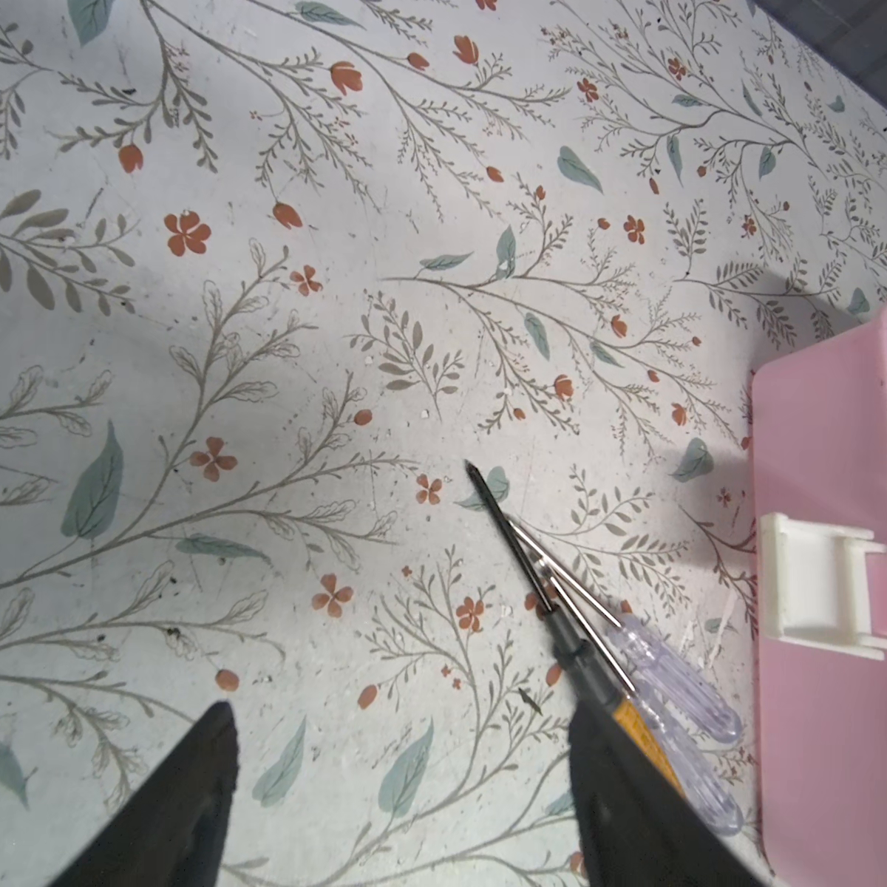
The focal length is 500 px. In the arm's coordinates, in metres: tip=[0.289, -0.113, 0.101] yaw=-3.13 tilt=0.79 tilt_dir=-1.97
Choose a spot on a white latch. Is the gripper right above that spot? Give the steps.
White latch: pixel (812, 580)
Going straight down, the gripper lands at: (301, 661)
Error right in the picture ~ 0.202 m
Error up in the picture ~ 0.025 m
Picture right, in the arm's axes = (cos(yaw), sin(yaw)) = (cos(-3.13), sin(-3.13)) = (-1.000, -0.012)
Picture up, in the arm's axes = (-sin(yaw), cos(yaw)) = (0.012, -1.000)
Move = error right * picture right + error up * picture up = 0.202 * (-1.000, -0.012) + 0.025 * (0.012, -1.000) = (-0.202, -0.027) m
Target = tip + move = (0.289, -0.113) + (-0.202, -0.027) = (0.087, -0.140) m
Length of the move = sqrt((-0.202)**2 + (-0.027)**2) = 0.204 m
Lined up (within 0.02 m)? 0.204 >= 0.02, so no
